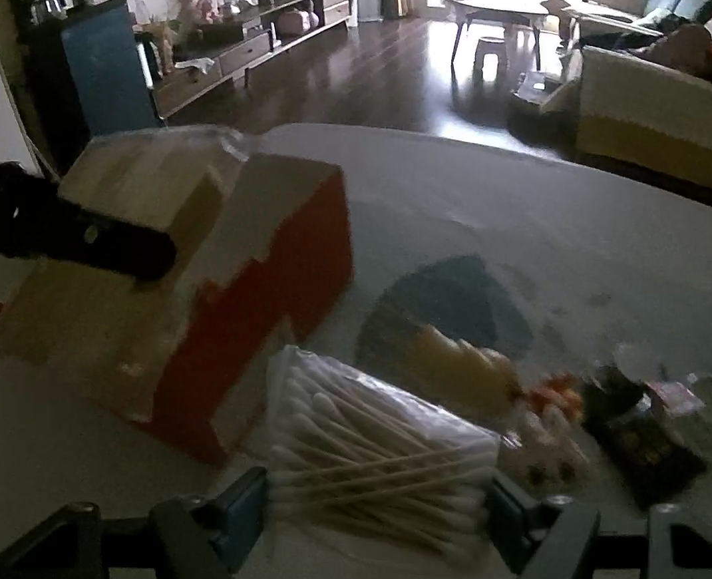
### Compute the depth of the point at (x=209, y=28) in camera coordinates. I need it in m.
2.637 m

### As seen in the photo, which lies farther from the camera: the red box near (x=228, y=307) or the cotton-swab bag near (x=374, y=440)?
the red box

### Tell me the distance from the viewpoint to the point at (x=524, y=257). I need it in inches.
17.0 in

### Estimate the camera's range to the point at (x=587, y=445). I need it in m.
0.290 m

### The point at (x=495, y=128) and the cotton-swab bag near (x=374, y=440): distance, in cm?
249.5 cm

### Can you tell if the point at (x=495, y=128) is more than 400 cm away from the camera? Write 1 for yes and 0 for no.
0

